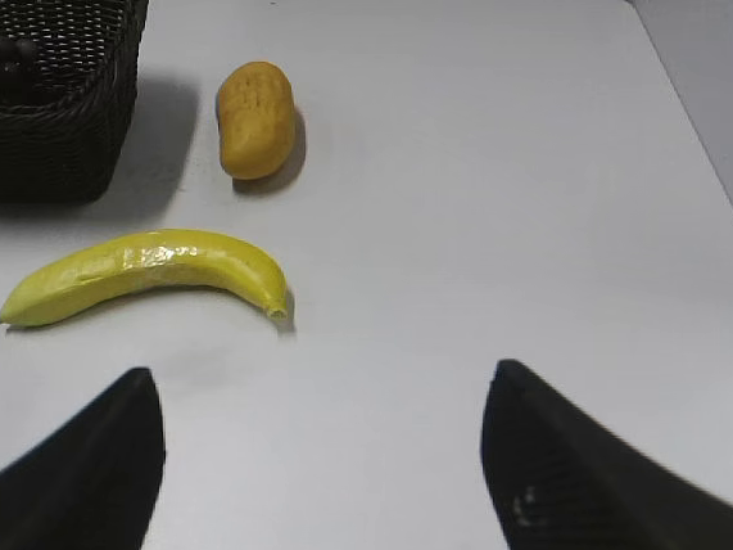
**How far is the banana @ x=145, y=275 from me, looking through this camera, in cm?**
41.9

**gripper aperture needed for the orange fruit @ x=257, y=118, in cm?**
6.2

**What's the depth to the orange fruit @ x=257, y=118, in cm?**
48.5

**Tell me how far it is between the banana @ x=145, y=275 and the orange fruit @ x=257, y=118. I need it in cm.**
15.3

